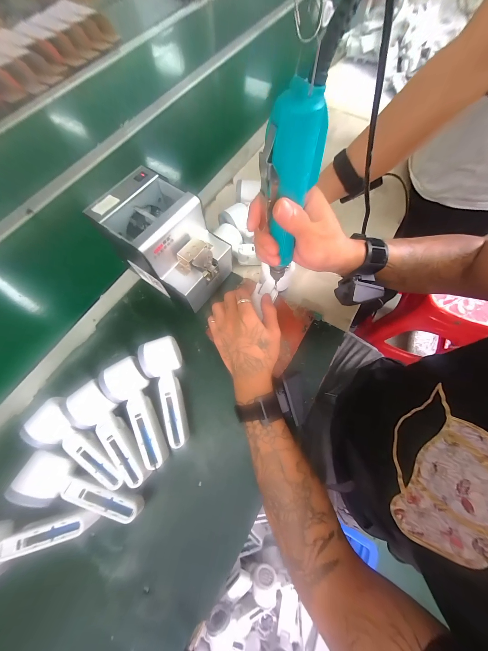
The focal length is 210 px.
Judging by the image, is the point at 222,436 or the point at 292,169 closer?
the point at 292,169

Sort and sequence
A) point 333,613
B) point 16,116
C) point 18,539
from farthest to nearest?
point 16,116
point 18,539
point 333,613

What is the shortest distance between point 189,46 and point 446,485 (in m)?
1.645

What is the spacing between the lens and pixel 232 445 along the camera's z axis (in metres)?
0.343

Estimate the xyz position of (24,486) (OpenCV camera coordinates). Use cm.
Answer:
(-27.6, 20.2, 26.6)

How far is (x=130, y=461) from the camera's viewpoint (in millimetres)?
292

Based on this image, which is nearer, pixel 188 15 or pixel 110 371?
pixel 110 371

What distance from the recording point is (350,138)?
21.69 inches

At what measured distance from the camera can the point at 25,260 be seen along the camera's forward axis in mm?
1084

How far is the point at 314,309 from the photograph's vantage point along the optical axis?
41.2 cm

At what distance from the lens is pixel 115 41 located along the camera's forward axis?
0.795 m

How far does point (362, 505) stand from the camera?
35.1 centimetres

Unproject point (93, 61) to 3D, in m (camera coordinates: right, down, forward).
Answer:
(-0.543, -0.952, 0.761)

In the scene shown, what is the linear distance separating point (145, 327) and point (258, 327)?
0.761ft

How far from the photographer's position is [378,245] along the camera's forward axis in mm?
270

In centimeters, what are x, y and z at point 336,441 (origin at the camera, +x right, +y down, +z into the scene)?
(17.2, 21.6, 39.2)

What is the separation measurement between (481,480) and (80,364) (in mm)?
516

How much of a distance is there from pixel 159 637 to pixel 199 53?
1827 millimetres

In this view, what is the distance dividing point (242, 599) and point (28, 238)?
5.271ft

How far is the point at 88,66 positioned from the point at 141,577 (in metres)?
1.409

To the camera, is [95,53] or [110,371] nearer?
[110,371]

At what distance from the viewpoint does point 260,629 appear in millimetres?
487

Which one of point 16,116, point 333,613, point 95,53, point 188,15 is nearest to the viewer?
point 333,613
